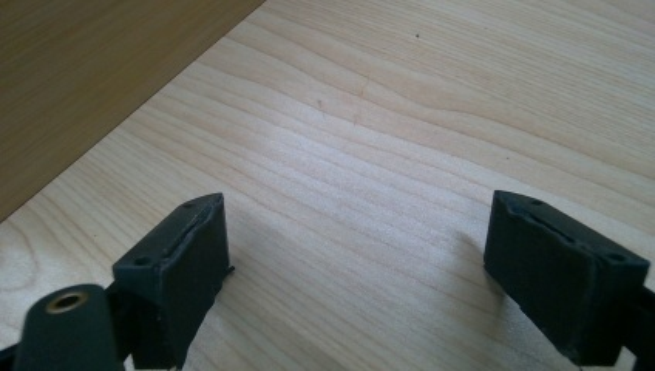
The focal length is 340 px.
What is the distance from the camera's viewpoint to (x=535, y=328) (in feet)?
0.305

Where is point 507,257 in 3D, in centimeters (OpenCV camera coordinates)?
(4.3, 1.7, 7.9)

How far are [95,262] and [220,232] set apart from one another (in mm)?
51

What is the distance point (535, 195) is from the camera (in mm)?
113

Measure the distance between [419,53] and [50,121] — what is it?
0.141 m

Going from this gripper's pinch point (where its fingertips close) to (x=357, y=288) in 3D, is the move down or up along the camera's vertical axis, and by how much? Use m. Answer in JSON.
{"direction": "down", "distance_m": 0.024}

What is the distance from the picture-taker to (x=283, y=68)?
14.3 cm

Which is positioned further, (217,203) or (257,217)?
(257,217)

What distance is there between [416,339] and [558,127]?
9.7 cm

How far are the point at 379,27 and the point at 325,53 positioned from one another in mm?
31

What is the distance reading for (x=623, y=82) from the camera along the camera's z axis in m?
0.138

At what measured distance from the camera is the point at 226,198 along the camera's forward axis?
11.3cm

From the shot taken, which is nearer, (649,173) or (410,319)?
(410,319)

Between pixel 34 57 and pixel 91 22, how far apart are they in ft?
0.064

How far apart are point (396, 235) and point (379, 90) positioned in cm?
6.2

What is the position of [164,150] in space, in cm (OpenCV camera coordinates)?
(-5.9, -1.3, 12.2)

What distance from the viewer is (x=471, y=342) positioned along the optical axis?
0.091 metres

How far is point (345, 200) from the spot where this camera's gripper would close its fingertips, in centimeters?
0.3

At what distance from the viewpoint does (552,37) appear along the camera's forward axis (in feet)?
0.500

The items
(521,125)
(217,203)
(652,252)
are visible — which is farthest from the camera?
(521,125)

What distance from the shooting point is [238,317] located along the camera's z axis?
94mm

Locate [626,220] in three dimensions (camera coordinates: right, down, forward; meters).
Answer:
(0.098, 0.011, 0.109)

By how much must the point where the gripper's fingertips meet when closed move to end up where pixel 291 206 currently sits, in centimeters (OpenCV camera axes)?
(-2.1, 0.0, -0.1)

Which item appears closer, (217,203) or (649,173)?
(217,203)

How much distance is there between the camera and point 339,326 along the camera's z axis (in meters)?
0.093

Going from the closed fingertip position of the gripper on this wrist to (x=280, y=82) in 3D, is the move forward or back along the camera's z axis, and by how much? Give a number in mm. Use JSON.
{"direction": "forward", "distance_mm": 27}

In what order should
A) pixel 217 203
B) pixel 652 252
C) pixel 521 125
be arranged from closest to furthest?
pixel 217 203, pixel 652 252, pixel 521 125
